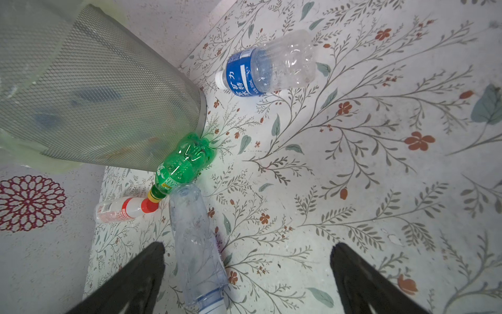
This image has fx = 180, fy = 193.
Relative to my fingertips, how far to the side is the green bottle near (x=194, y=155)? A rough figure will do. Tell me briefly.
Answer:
Looks like 0.10 m to the left.
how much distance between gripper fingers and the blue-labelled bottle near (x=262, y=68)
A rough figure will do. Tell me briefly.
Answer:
My estimate: 0.22 m.
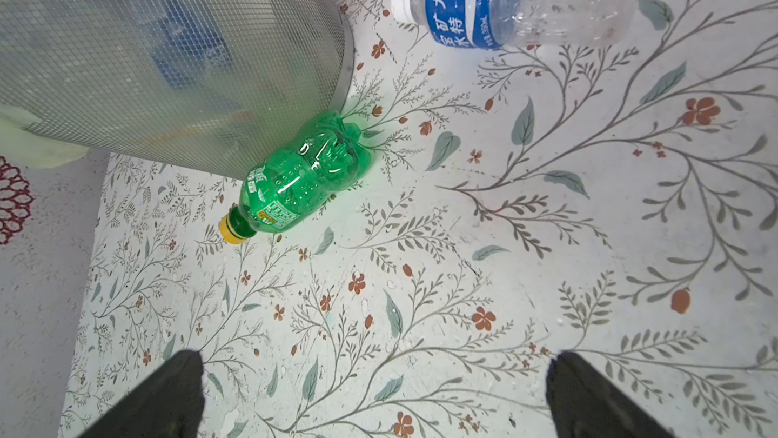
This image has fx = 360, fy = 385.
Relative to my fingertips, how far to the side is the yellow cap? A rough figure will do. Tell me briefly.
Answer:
Looks like 0.14 m to the left.
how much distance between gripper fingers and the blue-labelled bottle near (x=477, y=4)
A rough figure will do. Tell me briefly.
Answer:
My estimate: 0.21 m.
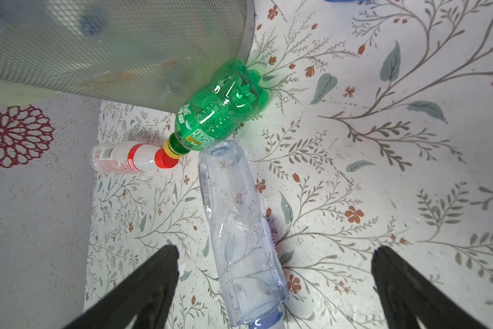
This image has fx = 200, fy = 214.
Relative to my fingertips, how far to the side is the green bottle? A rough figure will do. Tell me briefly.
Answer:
Looks like 0.05 m to the left.
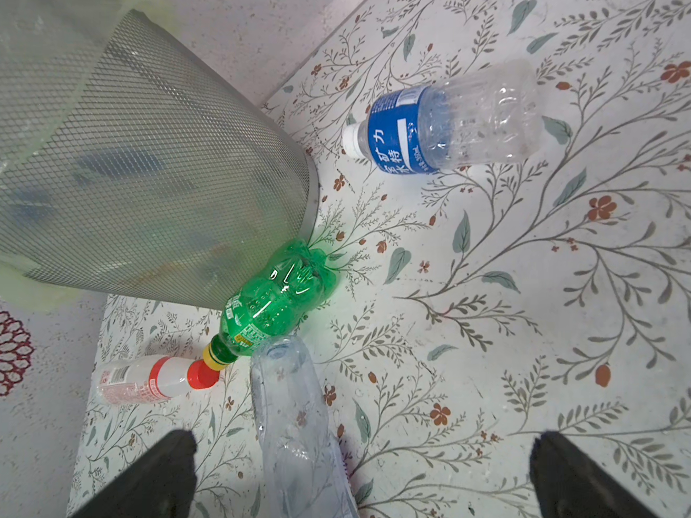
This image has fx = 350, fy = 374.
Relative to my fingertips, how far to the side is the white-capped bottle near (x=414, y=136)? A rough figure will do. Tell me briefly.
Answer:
Looks like 0.03 m to the right.
